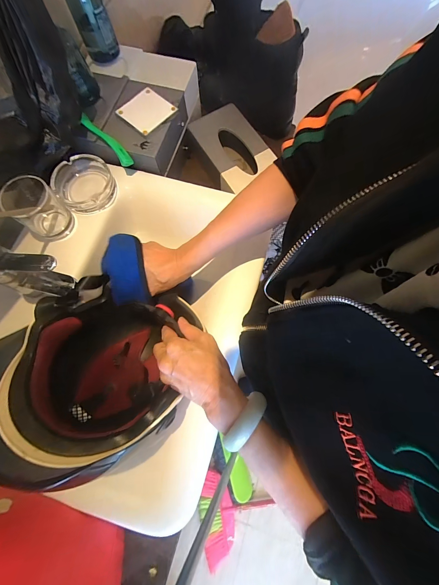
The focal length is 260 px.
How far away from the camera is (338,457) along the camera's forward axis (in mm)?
159

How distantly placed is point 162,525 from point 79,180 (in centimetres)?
58.0

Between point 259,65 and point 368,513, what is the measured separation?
66.7 cm

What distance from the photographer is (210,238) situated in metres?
0.358

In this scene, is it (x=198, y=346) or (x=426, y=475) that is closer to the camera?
(x=426, y=475)

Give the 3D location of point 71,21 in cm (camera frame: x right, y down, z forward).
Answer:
(-27.7, -50.9, 48.4)

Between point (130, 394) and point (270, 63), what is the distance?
2.093ft

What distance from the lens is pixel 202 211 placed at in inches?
21.14

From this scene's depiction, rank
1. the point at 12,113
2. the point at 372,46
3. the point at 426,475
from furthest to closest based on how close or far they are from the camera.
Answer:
1. the point at 372,46
2. the point at 12,113
3. the point at 426,475

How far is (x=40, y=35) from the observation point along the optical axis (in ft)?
1.159

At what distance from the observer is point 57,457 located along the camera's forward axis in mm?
266

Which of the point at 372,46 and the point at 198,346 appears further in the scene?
the point at 372,46

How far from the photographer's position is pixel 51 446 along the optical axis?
271 millimetres

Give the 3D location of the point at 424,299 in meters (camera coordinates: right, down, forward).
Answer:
(0.095, 0.003, 0.120)

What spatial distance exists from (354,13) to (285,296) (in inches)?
66.83

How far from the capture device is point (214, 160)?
1.761ft

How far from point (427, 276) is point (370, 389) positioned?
2.58 inches

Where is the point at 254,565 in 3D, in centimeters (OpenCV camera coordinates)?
(13.2, 101.9, 96.4)

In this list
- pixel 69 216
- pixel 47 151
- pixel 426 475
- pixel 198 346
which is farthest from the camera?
pixel 69 216

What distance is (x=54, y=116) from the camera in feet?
1.307

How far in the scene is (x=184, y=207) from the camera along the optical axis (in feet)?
1.766

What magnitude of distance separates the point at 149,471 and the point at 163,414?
169 mm

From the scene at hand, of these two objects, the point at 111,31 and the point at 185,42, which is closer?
the point at 111,31
